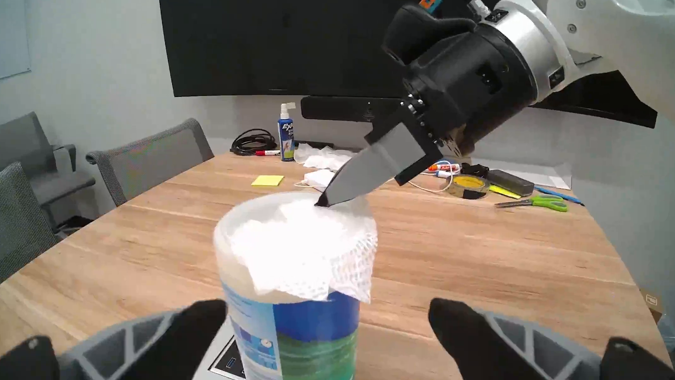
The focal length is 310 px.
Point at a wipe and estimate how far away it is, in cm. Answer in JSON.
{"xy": [305, 253], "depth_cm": 17.7}
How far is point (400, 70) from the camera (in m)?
0.878
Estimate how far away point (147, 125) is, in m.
1.433
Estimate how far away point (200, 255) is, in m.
0.556
